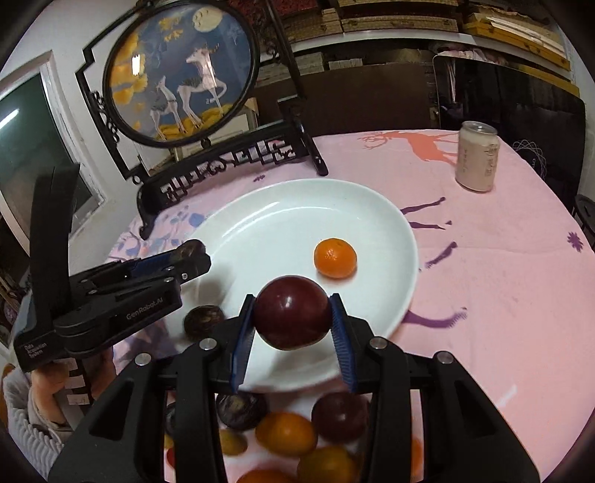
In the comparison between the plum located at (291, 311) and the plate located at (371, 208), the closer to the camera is the plum.
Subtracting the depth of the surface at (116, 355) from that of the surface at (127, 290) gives -10.0cm.
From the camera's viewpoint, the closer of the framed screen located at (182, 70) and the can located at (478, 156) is the can.
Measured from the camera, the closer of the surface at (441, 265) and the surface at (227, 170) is the surface at (441, 265).
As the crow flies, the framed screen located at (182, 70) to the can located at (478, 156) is 47.8cm.
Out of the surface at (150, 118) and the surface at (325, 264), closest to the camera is the surface at (325, 264).
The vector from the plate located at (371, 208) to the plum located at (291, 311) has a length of 17.7cm.
